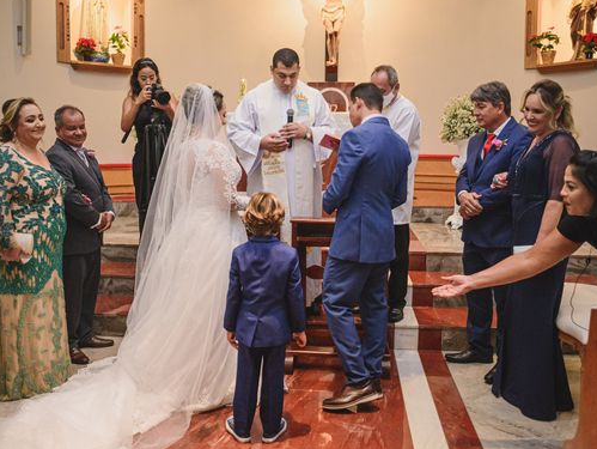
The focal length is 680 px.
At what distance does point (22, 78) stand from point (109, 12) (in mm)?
1326

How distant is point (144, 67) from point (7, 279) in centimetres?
173

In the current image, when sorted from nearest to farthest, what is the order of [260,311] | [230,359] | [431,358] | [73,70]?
[260,311]
[230,359]
[431,358]
[73,70]

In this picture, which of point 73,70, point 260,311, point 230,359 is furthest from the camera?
point 73,70

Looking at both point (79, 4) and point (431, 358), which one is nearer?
point (431, 358)

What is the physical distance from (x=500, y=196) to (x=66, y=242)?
2529mm

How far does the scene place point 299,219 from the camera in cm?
392

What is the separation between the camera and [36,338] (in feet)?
11.6

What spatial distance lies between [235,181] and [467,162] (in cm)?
142

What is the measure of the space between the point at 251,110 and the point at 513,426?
97.4 inches

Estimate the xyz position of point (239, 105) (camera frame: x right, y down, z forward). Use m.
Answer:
(-0.39, -0.79, 4.50)

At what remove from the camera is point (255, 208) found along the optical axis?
2967 mm

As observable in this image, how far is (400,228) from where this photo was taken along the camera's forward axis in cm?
449

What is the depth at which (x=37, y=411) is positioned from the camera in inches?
118

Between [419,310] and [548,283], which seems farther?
[419,310]

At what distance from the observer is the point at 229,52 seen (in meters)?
8.27

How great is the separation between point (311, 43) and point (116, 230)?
3667mm

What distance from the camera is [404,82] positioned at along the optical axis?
827 centimetres

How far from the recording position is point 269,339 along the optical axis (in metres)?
2.97

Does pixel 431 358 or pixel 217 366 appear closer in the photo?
pixel 217 366

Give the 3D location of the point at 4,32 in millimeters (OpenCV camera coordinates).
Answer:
(-3168, -2060, 7158)

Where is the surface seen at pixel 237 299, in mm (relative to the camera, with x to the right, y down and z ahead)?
(-273, 336, 3031)

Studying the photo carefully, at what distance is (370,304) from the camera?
11.7 ft
